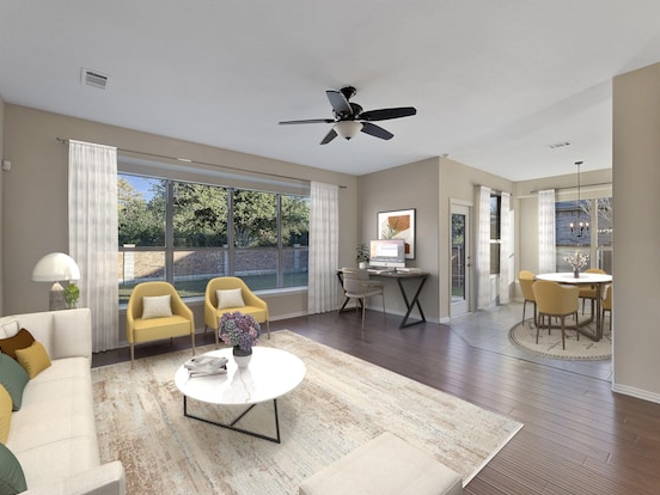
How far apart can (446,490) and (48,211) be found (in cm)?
470

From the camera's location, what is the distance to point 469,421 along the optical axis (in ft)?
7.67

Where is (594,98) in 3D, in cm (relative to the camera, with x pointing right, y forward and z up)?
(266, 303, 149)

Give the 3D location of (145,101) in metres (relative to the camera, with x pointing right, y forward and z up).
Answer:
(-1.89, 3.42, 1.51)

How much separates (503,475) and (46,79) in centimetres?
470

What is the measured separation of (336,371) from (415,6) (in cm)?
315

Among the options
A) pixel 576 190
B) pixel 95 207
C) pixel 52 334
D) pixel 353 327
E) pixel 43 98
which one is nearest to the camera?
pixel 52 334

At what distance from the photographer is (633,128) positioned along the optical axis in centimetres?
260

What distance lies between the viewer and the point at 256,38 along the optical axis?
2.33 m

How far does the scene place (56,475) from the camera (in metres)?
1.43

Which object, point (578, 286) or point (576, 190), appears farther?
point (576, 190)

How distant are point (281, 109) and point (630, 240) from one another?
3571mm

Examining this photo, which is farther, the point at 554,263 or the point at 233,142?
the point at 554,263

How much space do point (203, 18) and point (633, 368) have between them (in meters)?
4.31

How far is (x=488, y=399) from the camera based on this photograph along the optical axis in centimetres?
264

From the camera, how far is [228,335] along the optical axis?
2.46 metres

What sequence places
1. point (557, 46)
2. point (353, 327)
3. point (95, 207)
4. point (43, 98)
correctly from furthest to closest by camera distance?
point (353, 327)
point (95, 207)
point (43, 98)
point (557, 46)

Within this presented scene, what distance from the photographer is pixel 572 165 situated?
5599 millimetres

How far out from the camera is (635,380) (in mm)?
2590

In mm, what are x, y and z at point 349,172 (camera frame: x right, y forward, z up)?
(427, 6540, 1534)

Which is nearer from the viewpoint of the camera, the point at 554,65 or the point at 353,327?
the point at 554,65

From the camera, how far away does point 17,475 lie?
1.23m

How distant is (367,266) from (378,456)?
493 cm
